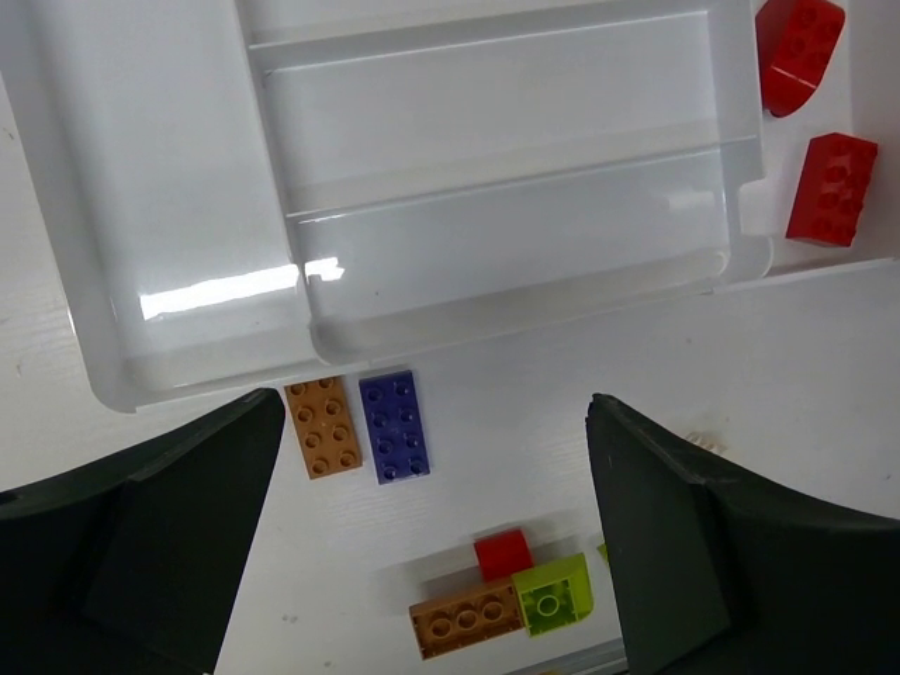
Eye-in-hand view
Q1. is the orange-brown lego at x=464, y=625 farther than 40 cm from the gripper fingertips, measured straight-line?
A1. No

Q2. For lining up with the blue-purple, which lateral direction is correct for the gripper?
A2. Left

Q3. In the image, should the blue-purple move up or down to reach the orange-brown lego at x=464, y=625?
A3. Down

